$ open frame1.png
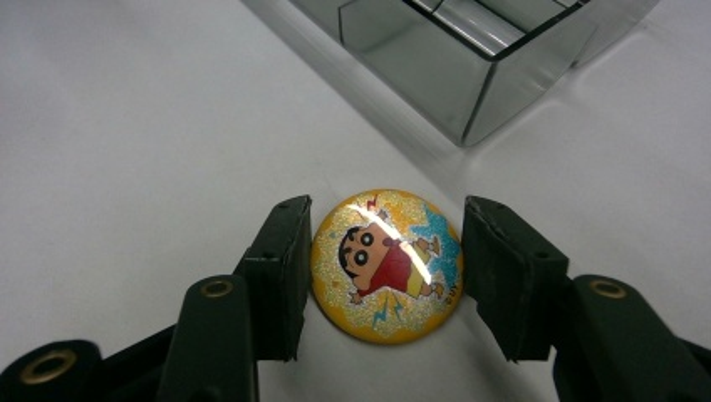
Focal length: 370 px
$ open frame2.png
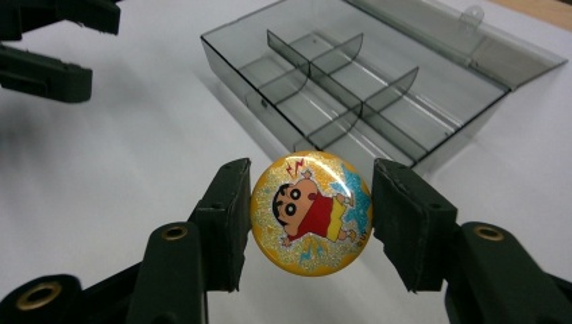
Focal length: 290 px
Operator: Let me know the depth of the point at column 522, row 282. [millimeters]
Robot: approx. 50 millimeters
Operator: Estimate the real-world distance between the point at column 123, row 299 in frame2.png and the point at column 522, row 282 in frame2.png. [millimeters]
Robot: approx. 76 millimeters
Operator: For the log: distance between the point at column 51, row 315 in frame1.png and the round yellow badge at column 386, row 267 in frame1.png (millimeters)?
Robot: approx. 96 millimeters
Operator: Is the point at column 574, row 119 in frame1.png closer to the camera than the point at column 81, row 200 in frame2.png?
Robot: yes
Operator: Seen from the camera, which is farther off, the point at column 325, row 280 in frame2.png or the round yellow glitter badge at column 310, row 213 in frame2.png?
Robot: the point at column 325, row 280 in frame2.png
